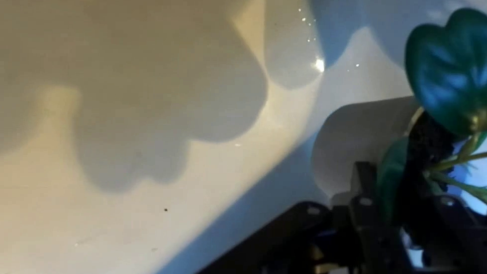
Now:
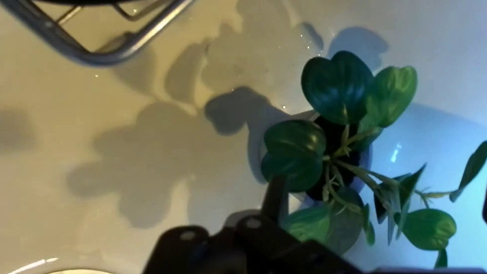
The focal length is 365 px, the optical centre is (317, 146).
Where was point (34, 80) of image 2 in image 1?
out of view
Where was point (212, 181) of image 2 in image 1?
[126, 147]
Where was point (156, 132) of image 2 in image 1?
[56, 57]
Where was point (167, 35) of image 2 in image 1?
out of view
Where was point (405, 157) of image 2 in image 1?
hidden
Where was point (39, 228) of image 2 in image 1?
out of view
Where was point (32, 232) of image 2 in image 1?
out of view
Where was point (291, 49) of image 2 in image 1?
[281, 7]
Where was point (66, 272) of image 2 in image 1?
out of view
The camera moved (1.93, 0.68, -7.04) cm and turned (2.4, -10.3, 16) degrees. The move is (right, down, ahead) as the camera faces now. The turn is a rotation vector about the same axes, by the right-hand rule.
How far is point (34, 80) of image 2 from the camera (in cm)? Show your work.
In image 1: out of view, so can't triangulate
Estimated depth ≈ 21.7 cm
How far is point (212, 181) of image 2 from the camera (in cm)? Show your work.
In image 1: (126, 147)
Lens distortion: small
With the camera's turn undone = (126, 147) rotated by (-2.4, 10.3, -16) degrees = (211, 202)
Disparity in y = 202 - 181 = 21 px
Pixels from centre = 202 - 146 = 56 px
Depth = (focal length * move down - pixels from centre * move ahead) / disparity = (365 * 0.68 - 56 * (-7.04)) / 21 = (248.2 - (-394.24)) / 21 = 642.44 / 21 = 30.6 cm
